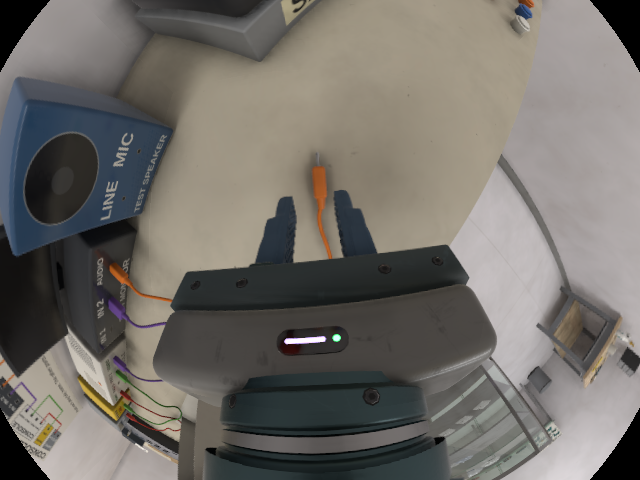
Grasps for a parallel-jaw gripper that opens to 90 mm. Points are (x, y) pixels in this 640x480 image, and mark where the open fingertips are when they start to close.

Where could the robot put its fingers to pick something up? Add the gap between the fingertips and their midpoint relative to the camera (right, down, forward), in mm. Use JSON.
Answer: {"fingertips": [[295, 193], [343, 194]], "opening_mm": 46, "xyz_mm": [0, -44, 204]}

